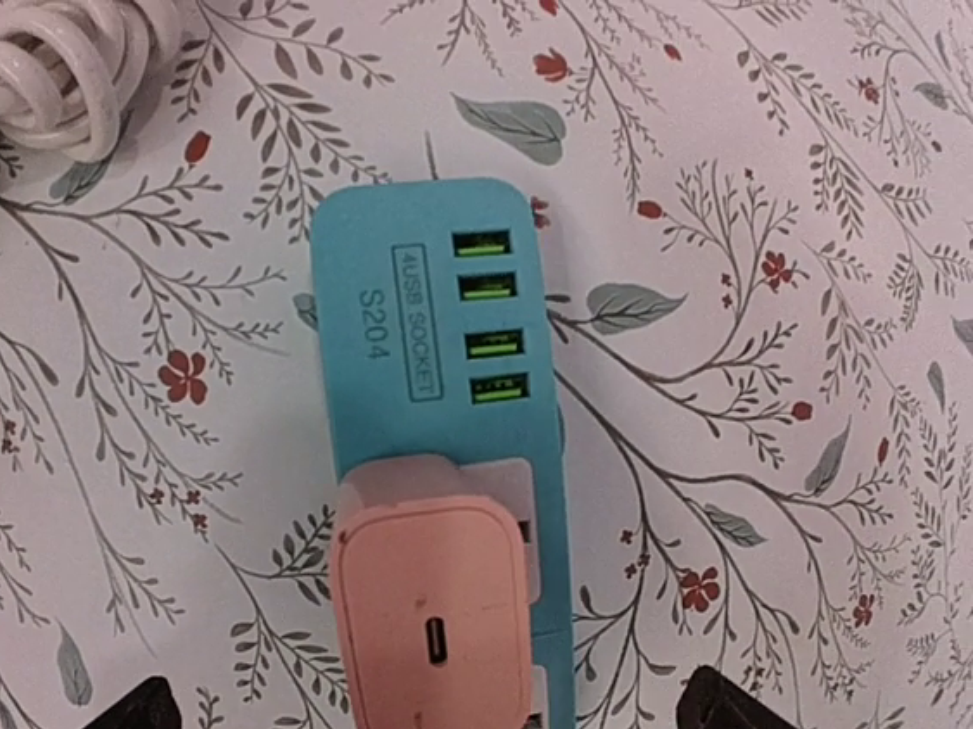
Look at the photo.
First claim: the teal power strip at <426, 268> is closer to the camera than the pink plug at <429, 579>. Second claim: the pink plug at <429, 579> is closer to the camera than the teal power strip at <426, 268>. Which should be rejected, the second claim or the first claim? Answer: the first claim
First claim: the pink plug at <429, 579> is nearer the camera than the teal power strip at <426, 268>. Second claim: the teal power strip at <426, 268> is nearer the camera than the pink plug at <429, 579>. Which is true, the second claim or the first claim? Answer: the first claim
